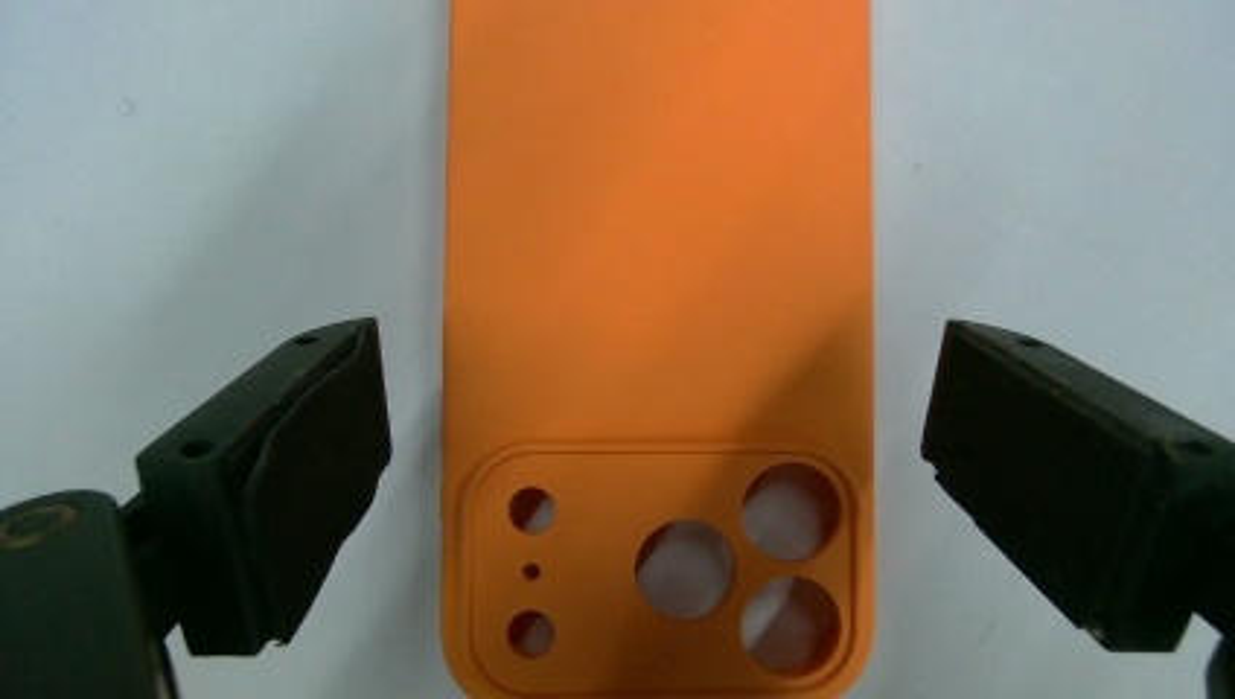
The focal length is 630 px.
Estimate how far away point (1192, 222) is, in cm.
12.6
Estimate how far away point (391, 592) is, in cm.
11.4
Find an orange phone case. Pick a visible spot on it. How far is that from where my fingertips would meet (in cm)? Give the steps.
Where the fingertips would meet: pixel (675, 385), depth ≈ 11.2 cm
Orange phone case: pixel (662, 298), depth ≈ 10.7 cm
Ahead = object depth − fingertip depth = 10.7 − 11.2 = -0.5 cm
Right of the fingertips ≈ -0.3 cm
Down from the fingertips ≈ -1.5 cm
Total distance = √(ahead² + right² + down²) = √((-0.5)² + (-0.3)² + (-1.5)²) = 1.6 cm
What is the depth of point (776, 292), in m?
0.109
